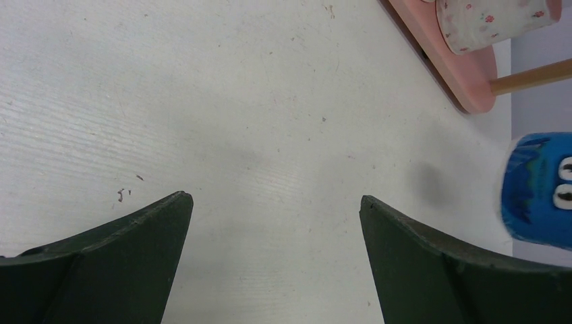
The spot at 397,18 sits 40.9 cm from the camera.
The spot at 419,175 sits 41.2 cm from the camera.
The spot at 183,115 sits 21.9 cm from the camera.
